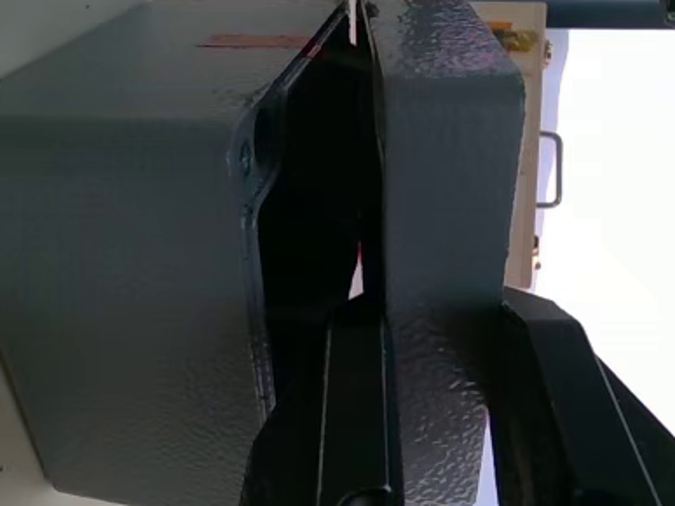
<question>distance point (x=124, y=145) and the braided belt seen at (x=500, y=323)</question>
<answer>This photo doesn't show any braided belt.</answer>
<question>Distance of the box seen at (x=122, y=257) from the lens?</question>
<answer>I'd say 8.7 centimetres.</answer>
